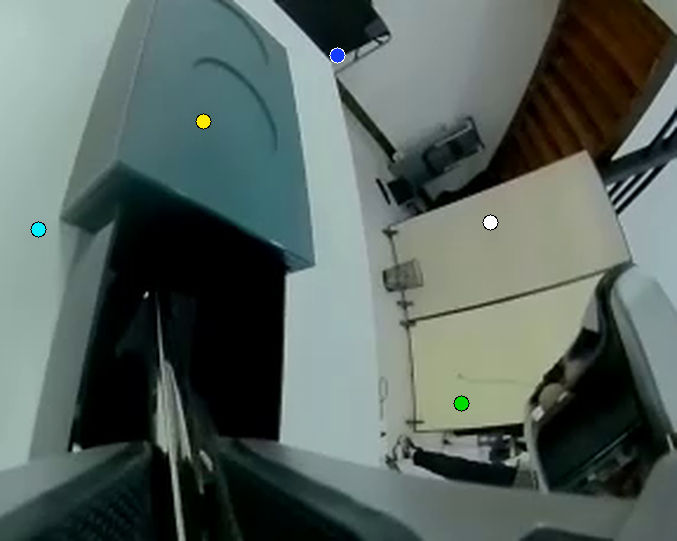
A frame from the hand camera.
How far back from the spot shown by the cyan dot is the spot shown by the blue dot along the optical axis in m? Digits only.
2.98
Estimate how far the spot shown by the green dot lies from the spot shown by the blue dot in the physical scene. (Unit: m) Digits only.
3.23
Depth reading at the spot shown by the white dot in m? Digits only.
3.59
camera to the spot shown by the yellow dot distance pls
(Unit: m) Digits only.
0.17
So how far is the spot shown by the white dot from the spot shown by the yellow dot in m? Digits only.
3.76
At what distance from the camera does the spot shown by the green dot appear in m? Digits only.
3.23
